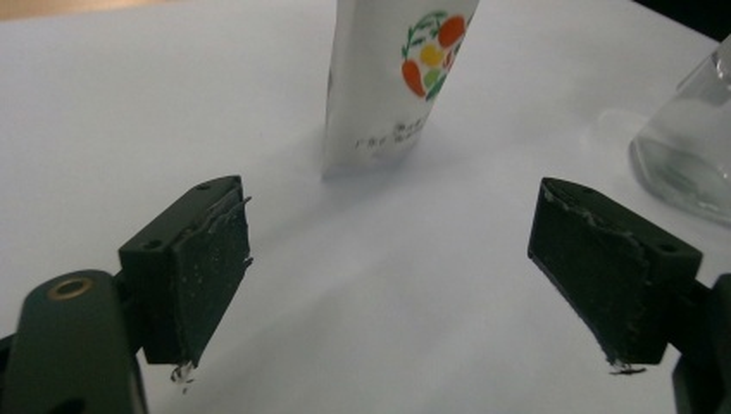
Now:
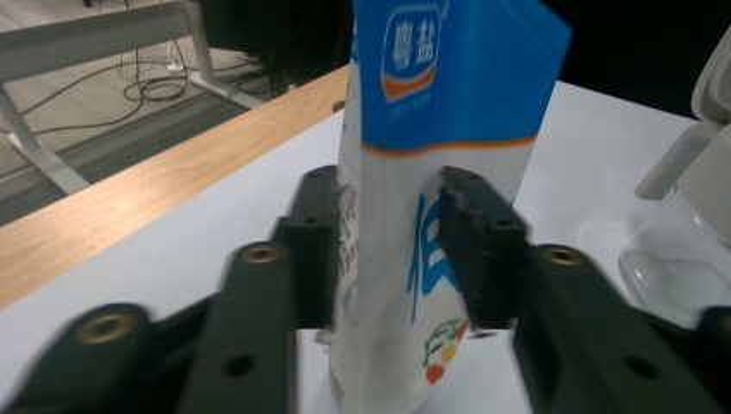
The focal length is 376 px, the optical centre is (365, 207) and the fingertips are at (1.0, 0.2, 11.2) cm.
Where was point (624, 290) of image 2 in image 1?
[629, 174]
